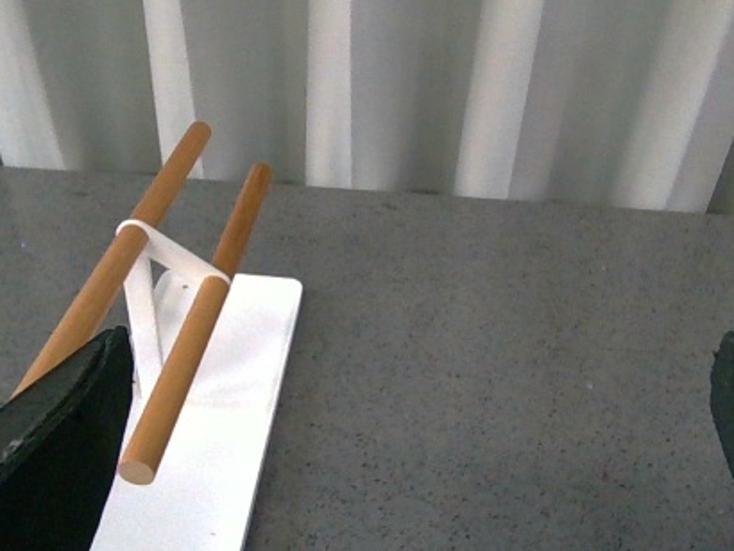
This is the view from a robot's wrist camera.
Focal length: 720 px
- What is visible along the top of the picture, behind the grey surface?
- It is a pale, vertically pleated backdrop resembling a curtain.
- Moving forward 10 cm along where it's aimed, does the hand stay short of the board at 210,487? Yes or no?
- yes
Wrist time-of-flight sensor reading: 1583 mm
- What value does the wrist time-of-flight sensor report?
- The wrist time-of-flight sensor reports a value of 1583 mm.
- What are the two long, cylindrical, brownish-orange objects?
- Two wooden rods
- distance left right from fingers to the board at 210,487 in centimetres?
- 8.6 cm to the left
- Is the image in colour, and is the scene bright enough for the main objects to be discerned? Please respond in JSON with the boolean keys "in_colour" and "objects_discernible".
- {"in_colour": true, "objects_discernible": true}
